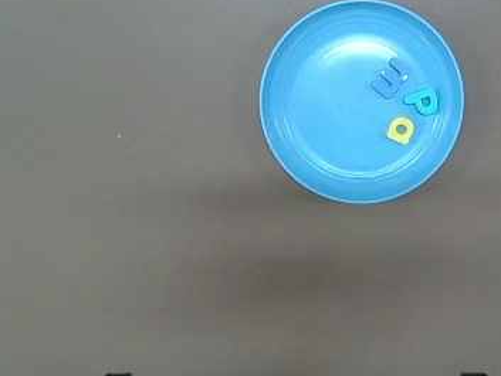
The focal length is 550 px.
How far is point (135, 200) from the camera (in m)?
0.576
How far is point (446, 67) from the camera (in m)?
0.528
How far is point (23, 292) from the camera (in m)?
0.598
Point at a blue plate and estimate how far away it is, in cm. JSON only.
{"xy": [362, 94], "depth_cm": 54.7}
